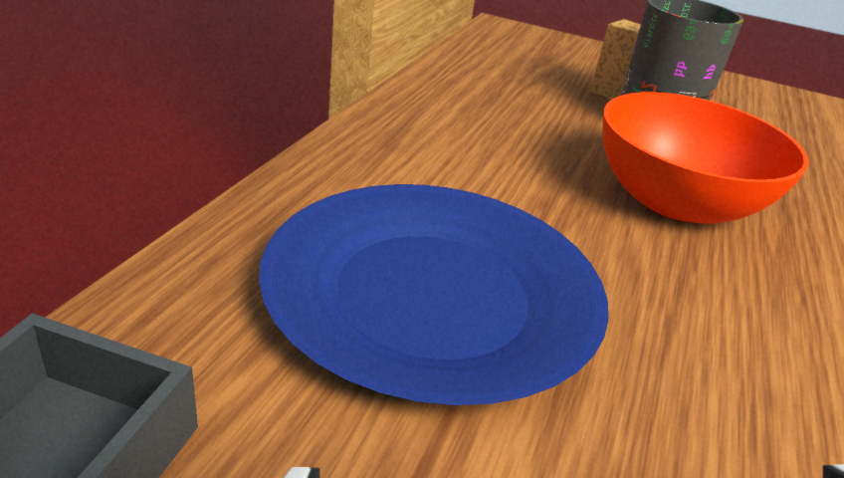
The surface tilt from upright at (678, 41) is 1 deg.
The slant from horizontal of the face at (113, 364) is 90 deg.
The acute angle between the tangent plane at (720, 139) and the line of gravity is 26 deg.
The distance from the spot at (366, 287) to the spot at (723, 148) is 30.5 cm.
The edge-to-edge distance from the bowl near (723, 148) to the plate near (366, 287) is 7.3 cm.
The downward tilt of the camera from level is 34 deg.
